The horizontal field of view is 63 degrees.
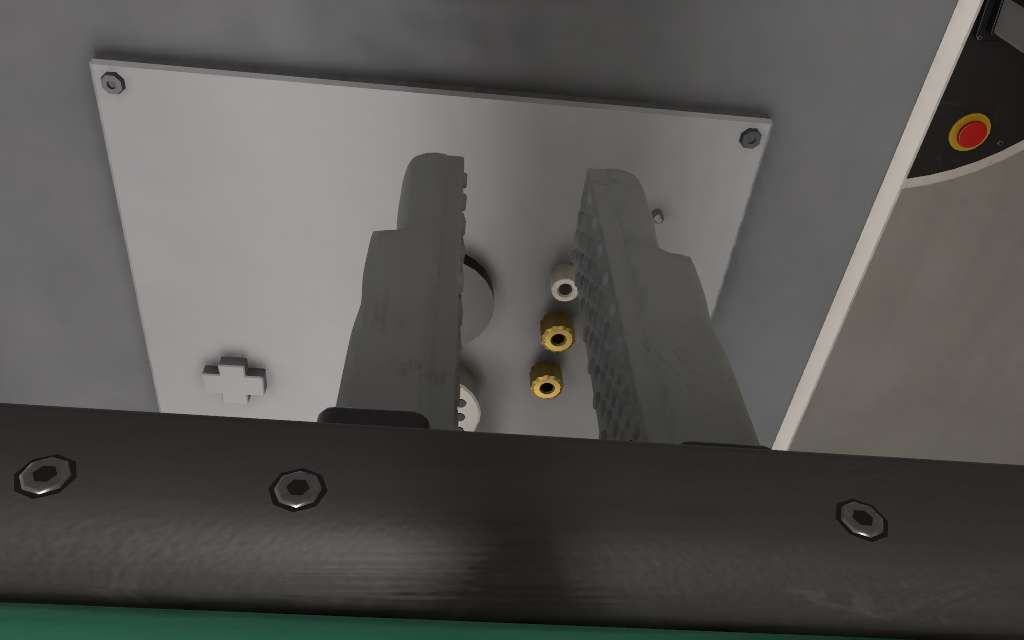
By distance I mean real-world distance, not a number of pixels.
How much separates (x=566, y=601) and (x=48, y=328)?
39.1 centimetres

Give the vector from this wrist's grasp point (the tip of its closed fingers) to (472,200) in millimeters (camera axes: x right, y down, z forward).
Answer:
(-18, -27, 183)

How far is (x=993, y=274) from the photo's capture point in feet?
4.761

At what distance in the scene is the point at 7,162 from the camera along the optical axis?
1.109 ft

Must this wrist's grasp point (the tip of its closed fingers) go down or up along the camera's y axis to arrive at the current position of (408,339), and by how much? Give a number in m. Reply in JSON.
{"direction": "down", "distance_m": 0.025}

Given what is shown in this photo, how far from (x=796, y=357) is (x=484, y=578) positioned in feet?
1.233

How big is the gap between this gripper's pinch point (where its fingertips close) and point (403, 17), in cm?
17.5

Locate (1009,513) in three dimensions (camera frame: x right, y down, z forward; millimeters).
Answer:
(47, 18, 79)

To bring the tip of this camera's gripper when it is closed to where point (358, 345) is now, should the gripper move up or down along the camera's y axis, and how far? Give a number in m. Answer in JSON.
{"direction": "down", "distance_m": 0.025}

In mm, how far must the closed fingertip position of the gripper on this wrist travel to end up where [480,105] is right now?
170

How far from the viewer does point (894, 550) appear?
2.91 inches

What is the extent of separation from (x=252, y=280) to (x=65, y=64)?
0.357 feet

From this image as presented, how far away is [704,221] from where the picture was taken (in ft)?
1.168

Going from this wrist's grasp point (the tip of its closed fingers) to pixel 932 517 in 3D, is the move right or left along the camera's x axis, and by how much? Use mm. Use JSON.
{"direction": "right", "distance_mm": 37}

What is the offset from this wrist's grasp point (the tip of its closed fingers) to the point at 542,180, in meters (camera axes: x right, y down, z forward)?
(0.011, -0.035, 0.178)

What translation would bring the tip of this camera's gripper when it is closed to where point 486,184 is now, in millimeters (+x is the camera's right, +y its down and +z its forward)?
(-12, -33, 179)

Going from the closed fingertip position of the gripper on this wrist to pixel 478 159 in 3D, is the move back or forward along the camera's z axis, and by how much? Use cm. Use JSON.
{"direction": "forward", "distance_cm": 17.2}

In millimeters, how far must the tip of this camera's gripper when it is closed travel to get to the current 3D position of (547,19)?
172

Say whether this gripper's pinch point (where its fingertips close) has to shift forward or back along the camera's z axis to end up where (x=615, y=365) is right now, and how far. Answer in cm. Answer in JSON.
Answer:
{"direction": "back", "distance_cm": 4.3}

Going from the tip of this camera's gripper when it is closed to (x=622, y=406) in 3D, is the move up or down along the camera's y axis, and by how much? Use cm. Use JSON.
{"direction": "down", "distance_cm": 3.4}
